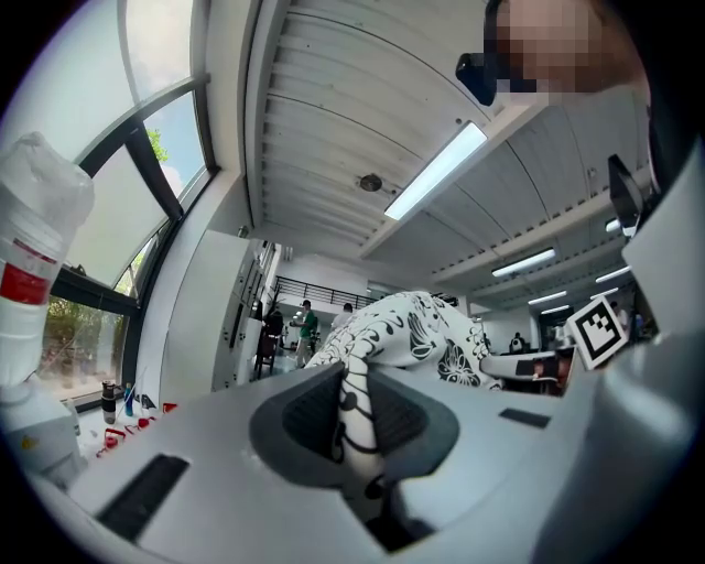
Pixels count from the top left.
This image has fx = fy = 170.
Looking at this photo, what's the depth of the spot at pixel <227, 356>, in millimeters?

~1149 mm.

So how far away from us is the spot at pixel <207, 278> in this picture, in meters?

~1.024 m.

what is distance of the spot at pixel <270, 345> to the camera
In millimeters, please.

~2515 mm.

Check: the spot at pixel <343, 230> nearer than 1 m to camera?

No.

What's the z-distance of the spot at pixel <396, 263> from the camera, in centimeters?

~332.7 cm.

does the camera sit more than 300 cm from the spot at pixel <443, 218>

No.

